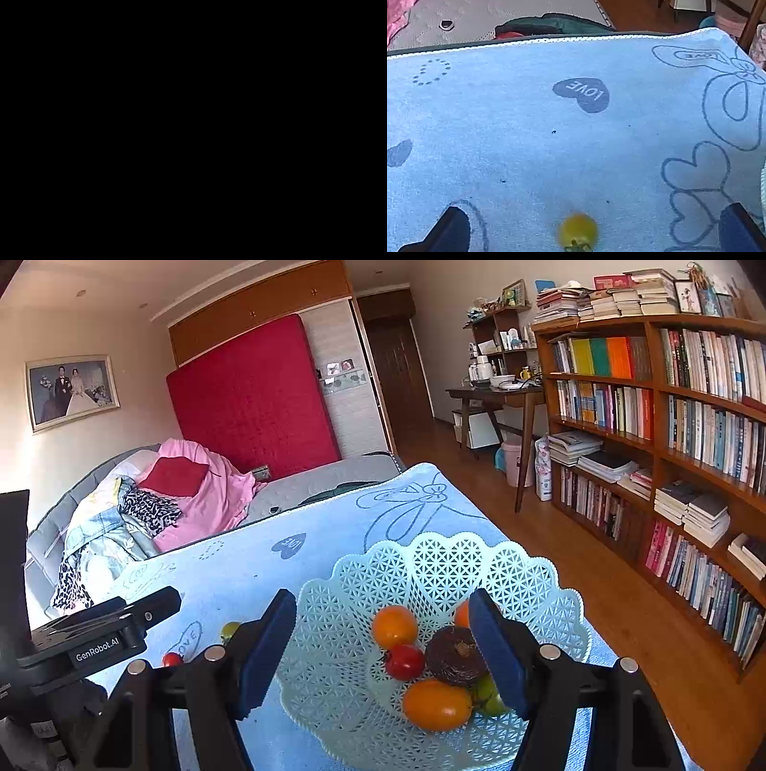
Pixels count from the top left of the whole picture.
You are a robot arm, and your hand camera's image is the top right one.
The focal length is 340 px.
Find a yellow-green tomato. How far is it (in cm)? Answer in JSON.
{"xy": [577, 232], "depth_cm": 21.8}
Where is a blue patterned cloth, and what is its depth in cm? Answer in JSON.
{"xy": [510, 138], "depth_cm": 32.3}
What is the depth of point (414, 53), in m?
0.468
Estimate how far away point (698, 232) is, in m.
0.245
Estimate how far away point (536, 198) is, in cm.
26.7
